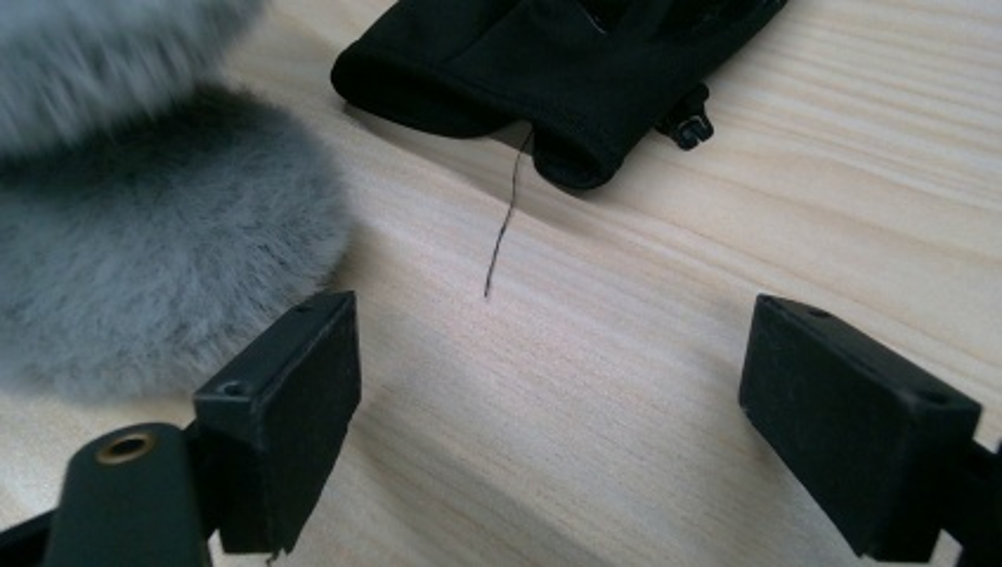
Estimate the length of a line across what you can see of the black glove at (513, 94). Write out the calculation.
True size ≈ 10.2 cm
Endpoints: (343, 94), (705, 94)
Size in the image = 705 - 343 = 362 px
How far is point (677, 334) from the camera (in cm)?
11.3
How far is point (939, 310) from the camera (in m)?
0.11
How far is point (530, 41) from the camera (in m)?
0.14
